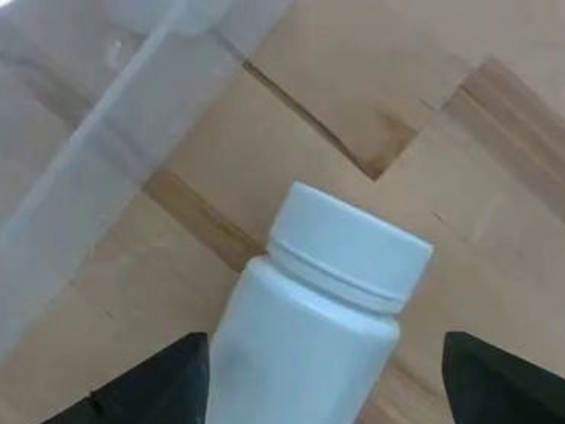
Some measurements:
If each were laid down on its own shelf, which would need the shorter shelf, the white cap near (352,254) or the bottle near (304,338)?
the white cap
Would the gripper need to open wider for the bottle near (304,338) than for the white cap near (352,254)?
yes
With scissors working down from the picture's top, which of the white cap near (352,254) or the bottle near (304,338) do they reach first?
the white cap
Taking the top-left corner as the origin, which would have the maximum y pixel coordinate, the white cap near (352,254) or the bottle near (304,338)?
the bottle
